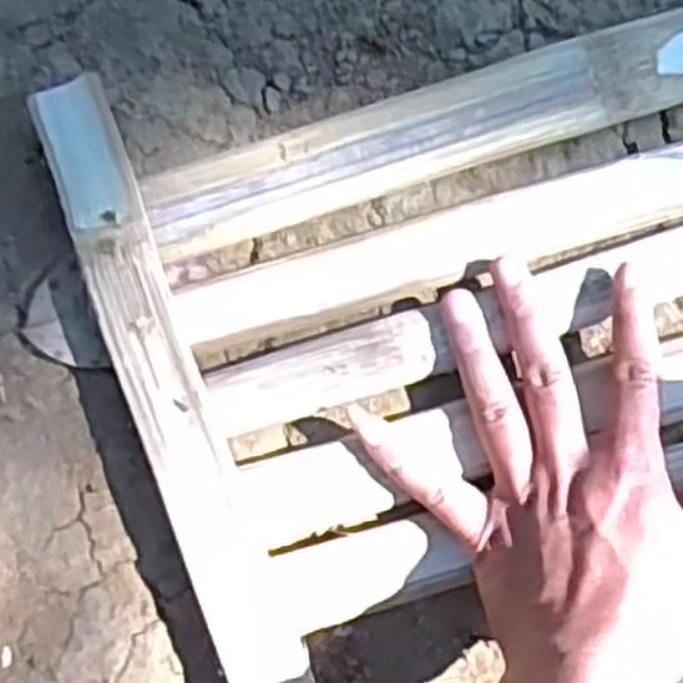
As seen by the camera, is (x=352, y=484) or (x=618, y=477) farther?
(x=352, y=484)

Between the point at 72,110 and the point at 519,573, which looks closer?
the point at 519,573

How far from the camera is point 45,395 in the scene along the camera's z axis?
1.444ft

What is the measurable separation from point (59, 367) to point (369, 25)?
208 mm

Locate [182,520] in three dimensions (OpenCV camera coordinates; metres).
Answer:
(-0.065, 0.073, 0.406)

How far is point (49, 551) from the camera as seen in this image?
43.5 centimetres

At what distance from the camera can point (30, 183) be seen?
1.465 feet

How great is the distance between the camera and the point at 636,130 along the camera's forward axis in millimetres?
434

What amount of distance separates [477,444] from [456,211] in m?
0.10

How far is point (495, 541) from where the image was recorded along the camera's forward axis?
393 millimetres

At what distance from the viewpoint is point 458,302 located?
1.341 feet

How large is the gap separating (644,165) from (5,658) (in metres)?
0.35

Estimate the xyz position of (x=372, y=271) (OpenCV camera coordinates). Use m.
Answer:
(0.014, -0.031, 0.428)

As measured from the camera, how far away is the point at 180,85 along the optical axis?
44.3cm

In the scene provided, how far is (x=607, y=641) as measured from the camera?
1.108 feet

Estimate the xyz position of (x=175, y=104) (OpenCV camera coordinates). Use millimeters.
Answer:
(-75, -107, 442)

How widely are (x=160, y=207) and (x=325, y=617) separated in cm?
18.8

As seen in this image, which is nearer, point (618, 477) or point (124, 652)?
point (618, 477)

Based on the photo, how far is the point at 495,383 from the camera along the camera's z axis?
15.94 inches

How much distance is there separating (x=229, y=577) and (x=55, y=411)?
109 mm

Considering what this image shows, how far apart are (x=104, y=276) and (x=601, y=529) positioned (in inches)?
8.84
